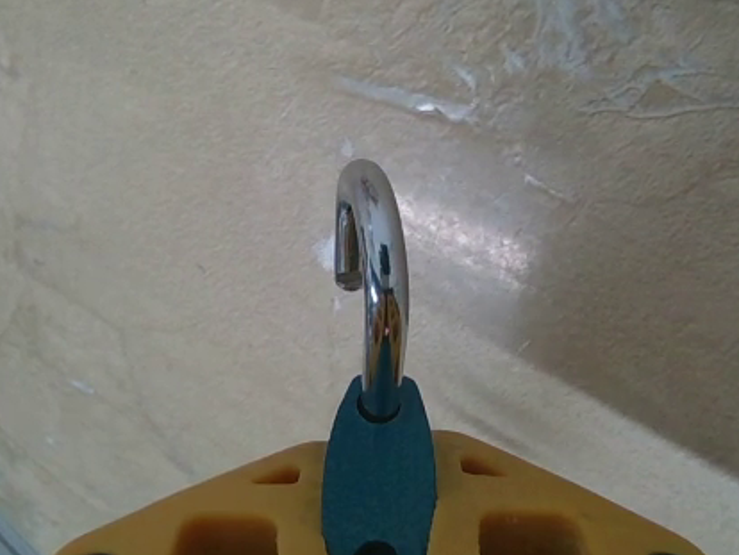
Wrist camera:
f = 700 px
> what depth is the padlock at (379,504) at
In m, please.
Looks like 0.071m.
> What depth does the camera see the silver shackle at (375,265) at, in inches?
I'd estimate 2.9in.
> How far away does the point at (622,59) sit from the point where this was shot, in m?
0.084m from the camera.
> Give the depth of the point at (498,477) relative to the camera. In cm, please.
8.2cm.
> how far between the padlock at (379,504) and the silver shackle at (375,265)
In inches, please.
I get 0.9in.
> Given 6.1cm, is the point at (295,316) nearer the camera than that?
No
